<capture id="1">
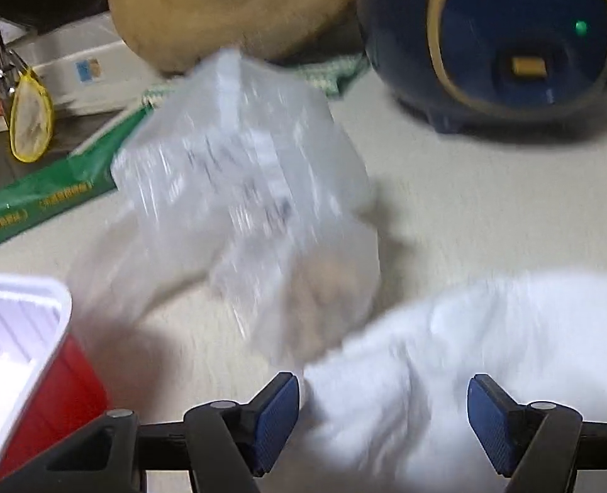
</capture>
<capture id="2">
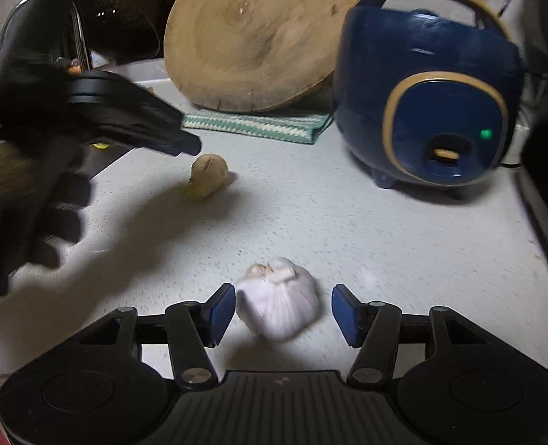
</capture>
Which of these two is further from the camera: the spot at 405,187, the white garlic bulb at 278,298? The spot at 405,187
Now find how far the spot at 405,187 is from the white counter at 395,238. ~0.088m
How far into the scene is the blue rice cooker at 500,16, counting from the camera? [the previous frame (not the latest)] ~0.225m
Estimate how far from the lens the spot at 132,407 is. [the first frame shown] ~0.188m
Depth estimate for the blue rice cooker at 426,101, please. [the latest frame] ~0.193m
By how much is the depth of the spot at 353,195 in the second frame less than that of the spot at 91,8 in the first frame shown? 0.299m
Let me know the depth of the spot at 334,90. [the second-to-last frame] ~0.409m
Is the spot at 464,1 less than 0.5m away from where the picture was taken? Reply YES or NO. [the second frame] YES
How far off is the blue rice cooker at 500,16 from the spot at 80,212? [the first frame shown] ~0.318m
